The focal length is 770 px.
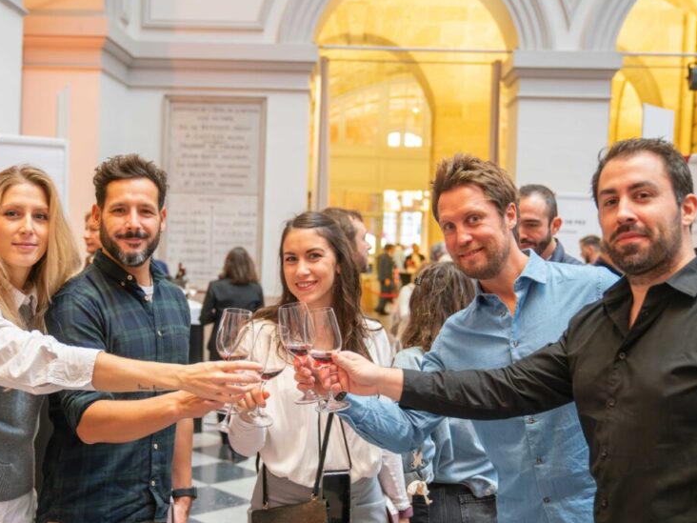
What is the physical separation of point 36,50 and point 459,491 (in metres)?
7.05

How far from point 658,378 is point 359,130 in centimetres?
1411

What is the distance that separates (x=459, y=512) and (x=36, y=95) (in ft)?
22.9

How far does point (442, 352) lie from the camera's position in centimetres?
219

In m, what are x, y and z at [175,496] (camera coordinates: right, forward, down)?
(-0.49, 2.14, 0.66)

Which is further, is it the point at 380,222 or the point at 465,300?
the point at 380,222

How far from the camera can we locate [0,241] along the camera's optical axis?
193 cm

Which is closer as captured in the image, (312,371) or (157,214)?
(312,371)

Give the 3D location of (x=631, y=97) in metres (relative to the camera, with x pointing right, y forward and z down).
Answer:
(5.89, 16.55, -3.41)

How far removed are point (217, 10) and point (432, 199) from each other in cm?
725

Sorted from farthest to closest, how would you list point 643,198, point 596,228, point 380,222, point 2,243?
point 380,222
point 596,228
point 2,243
point 643,198

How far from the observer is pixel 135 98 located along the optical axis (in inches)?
345

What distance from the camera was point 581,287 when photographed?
83.6 inches

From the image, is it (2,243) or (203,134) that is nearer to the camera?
(2,243)

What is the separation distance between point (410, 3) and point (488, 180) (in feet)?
43.3

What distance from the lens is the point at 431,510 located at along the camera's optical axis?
2.39 metres

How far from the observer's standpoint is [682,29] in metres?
14.5

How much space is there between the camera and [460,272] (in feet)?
8.81

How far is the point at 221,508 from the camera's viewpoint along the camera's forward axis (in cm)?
463

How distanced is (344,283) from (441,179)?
1.30 ft

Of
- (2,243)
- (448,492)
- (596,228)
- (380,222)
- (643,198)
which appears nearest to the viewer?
(643,198)

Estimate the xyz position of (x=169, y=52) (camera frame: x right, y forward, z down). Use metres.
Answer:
(-2.03, 8.71, -2.36)

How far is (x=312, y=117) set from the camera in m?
9.51
